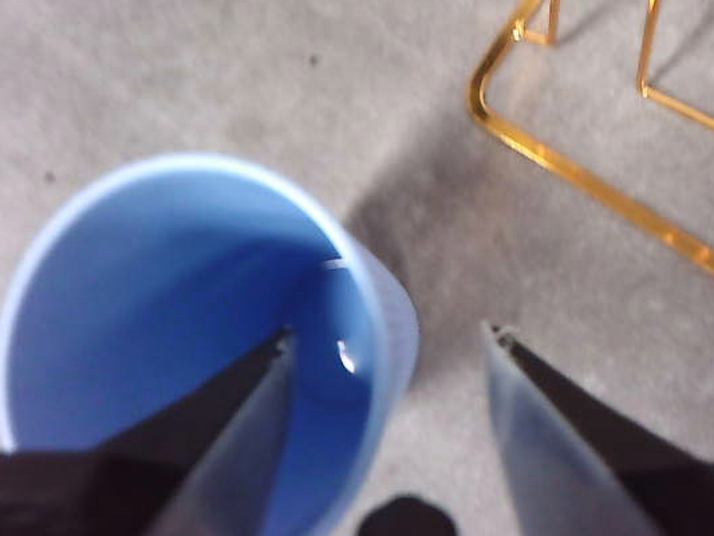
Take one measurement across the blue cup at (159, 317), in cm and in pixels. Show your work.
Physical span ≈ 8.0 cm
Endpoints: (20, 264), (391, 406)
Span in pixels = √((391 − 20)² + (406 − 264)²) = 397 px
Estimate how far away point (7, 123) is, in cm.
25.6
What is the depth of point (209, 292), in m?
0.18
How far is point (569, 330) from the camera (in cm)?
20.2
